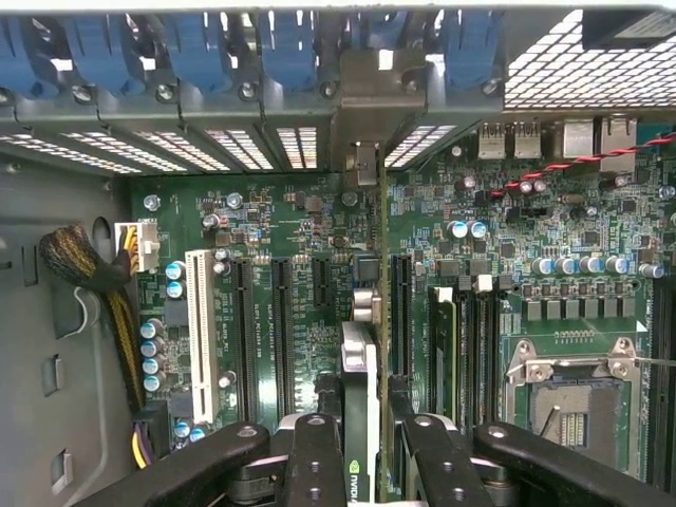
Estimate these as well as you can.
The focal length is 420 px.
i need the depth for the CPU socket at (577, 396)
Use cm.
Its depth is about 22.5 cm.
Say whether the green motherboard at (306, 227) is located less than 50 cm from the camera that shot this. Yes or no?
Yes
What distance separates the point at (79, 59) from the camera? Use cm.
Close to 8.8 cm.
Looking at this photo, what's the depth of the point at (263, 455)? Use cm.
9.7 cm or so.
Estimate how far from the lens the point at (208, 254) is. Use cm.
Roughly 20.6 cm.
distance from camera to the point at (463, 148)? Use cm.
Estimated at 21.0 cm.
